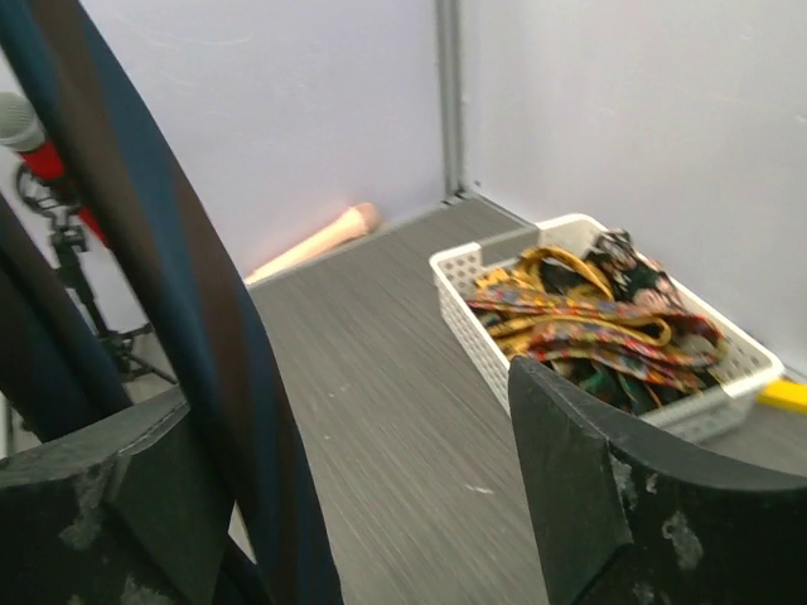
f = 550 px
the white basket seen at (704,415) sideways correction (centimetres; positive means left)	-26.1
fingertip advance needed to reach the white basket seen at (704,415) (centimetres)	13.1
